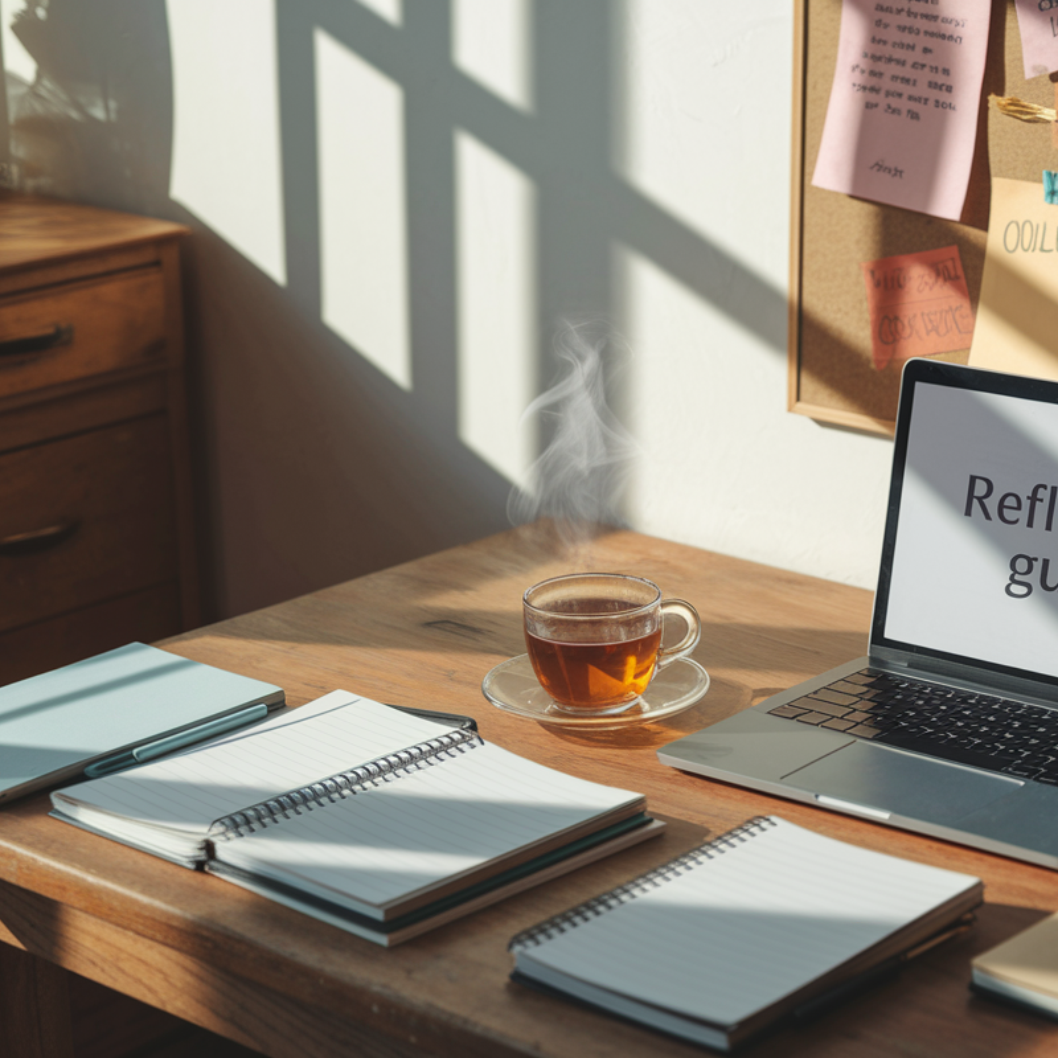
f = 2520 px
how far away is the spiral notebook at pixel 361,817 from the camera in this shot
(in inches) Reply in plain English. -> From where the picture was taken, the spiral notebook at pixel 361,817 is about 57.9 inches away.
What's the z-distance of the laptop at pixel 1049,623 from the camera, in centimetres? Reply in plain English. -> The distance between the lens and the laptop at pixel 1049,623 is 167.8 centimetres.
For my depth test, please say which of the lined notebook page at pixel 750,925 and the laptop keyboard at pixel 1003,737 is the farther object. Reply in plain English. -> Looking at the lined notebook page at pixel 750,925 and the laptop keyboard at pixel 1003,737, the one further back is the laptop keyboard.
